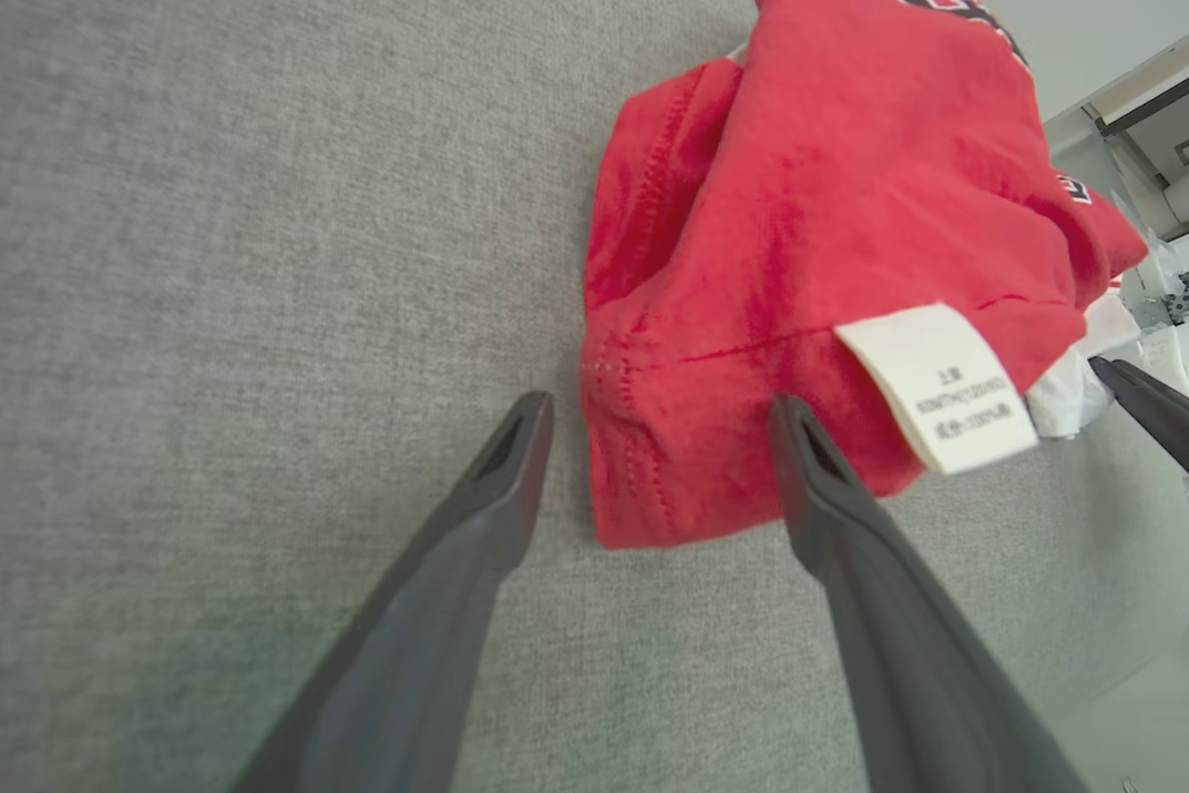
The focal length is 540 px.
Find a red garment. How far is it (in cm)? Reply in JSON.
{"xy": [833, 192], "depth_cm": 11.7}
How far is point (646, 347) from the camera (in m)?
0.105
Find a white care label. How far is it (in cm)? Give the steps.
Location: (922, 351)
Edge pixels: (895, 313), (992, 461)
Size in the image = sqrt((992 - 895)^2 + (461 - 313)^2) = 177 px
True size: about 3.3 cm
Distance = focal length * true size / size in the image = 540 * 3.3 / 177 = 10.1 cm
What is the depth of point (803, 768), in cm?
14.6
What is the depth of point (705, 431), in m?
0.107
